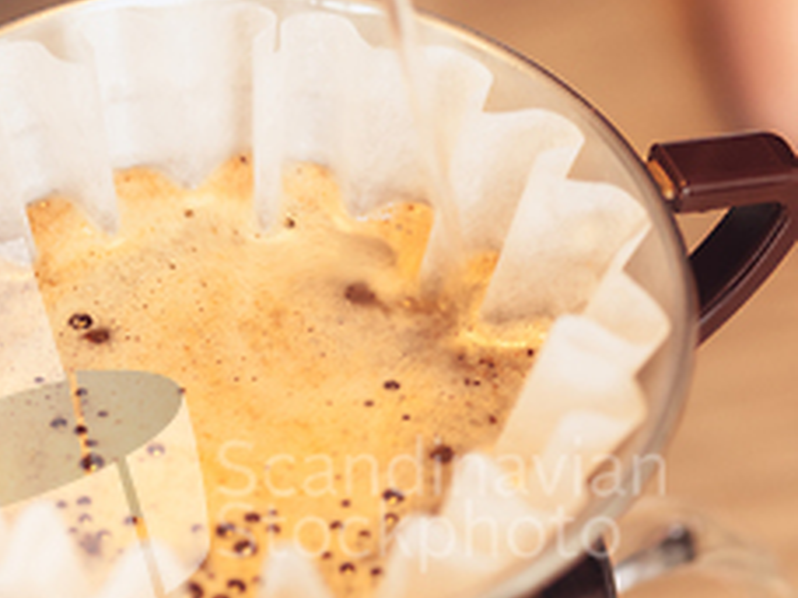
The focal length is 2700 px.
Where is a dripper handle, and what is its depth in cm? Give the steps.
Location: (743, 208)
Endpoints: (729, 134), (733, 312)
Size in pixels = sqrt((733 - 729)^2 + (312 - 134)^2) = 178 px
Physical size ≈ 2.2 cm
Depth = focal length * physical size / size in pixels = 2700 * 2.2 / 178 = 33.4 cm
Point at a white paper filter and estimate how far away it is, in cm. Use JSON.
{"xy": [194, 134], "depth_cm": 36.7}
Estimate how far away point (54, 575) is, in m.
0.308
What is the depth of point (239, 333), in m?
0.359
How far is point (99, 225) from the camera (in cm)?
36.6
